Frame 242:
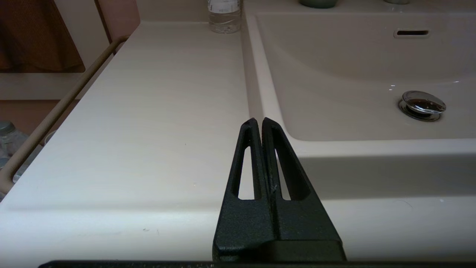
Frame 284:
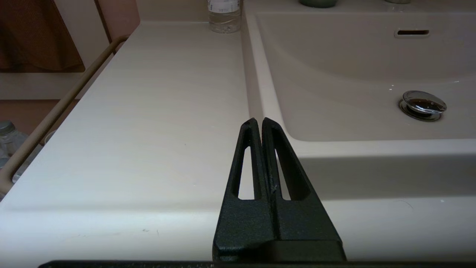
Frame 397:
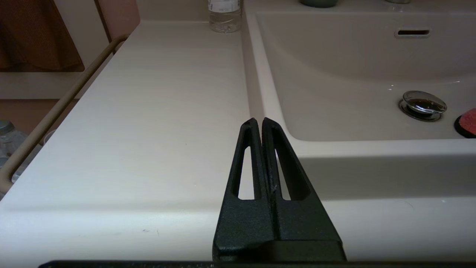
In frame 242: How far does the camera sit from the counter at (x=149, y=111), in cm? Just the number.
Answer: 30.7
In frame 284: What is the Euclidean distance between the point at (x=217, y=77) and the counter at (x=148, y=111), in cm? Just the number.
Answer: 12.0
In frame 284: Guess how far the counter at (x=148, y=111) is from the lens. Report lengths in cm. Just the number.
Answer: 30.5
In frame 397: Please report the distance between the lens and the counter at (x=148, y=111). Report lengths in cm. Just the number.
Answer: 30.5
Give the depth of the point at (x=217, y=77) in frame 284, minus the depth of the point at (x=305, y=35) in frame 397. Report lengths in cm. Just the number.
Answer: -6.9
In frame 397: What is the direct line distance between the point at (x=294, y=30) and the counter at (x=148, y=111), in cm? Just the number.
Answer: 29.8
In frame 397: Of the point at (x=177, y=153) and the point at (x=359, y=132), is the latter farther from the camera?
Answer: Yep.
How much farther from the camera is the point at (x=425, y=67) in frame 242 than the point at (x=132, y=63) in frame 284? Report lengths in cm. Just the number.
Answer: 7.0
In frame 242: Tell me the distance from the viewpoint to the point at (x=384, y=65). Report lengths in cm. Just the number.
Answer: 46.4
